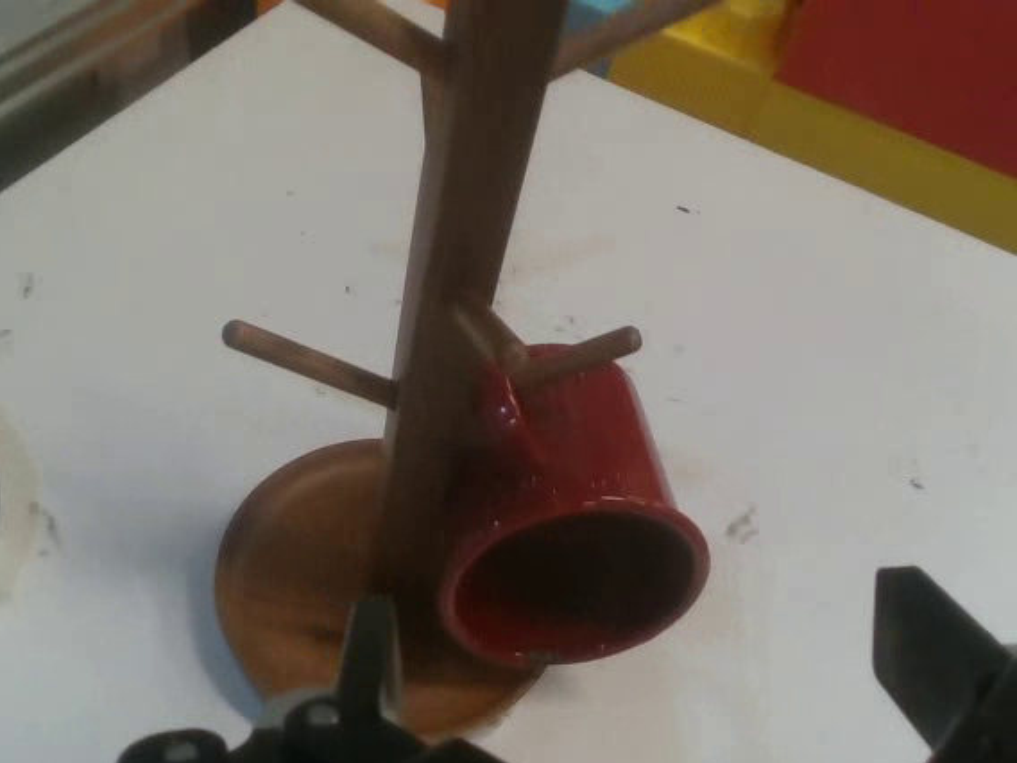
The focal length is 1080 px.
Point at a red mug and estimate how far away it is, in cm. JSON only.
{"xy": [577, 563], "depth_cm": 44.9}
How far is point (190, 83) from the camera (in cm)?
68.7
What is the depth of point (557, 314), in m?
0.604
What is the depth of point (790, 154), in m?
1.001
